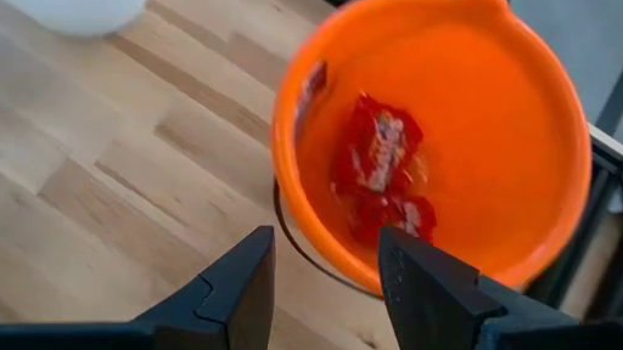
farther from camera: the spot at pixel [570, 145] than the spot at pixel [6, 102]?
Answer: No.
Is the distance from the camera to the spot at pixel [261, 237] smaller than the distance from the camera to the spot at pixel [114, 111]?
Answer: Yes.
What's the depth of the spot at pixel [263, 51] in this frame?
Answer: 34.1 centimeters.
